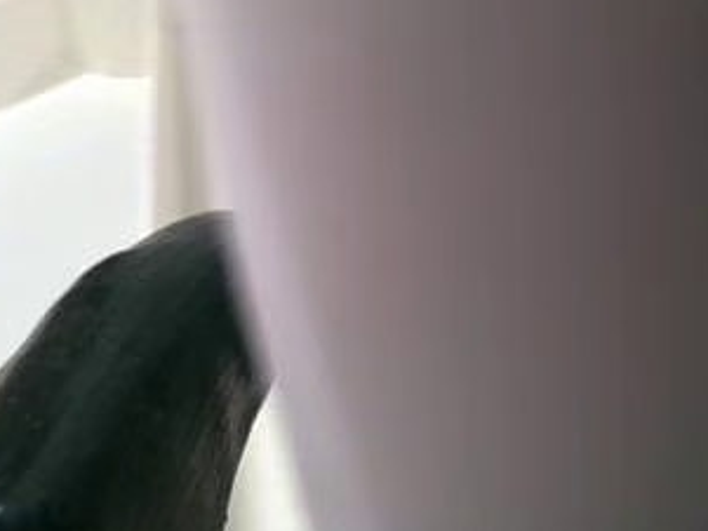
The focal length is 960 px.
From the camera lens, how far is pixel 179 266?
7.8 centimetres

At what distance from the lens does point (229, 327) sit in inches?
2.99

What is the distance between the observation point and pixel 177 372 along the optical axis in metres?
0.07

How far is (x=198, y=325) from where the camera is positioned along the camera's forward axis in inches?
2.91

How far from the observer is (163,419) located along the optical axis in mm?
69

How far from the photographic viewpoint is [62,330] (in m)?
0.07

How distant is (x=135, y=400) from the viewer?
68 mm

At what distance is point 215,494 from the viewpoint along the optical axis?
75 mm

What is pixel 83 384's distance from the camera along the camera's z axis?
67mm
